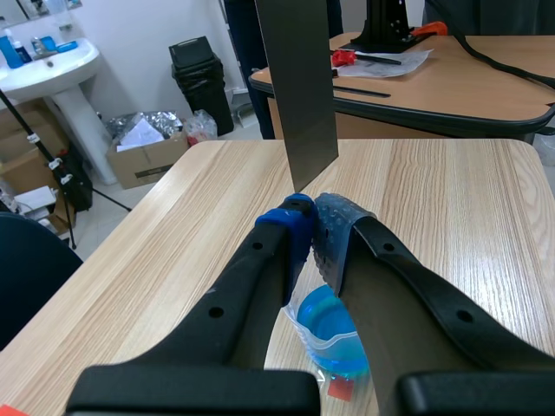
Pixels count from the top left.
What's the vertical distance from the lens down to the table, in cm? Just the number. 31.3
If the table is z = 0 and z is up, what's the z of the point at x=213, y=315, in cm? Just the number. 25.5
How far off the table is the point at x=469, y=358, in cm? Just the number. 25.3
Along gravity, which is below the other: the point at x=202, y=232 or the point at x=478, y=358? point at x=202, y=232
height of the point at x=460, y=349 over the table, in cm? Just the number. 25.3
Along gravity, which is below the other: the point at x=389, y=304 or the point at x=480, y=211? point at x=480, y=211
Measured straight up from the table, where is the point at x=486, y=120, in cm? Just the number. 1.6
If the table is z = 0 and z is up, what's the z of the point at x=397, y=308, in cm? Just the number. 24.0
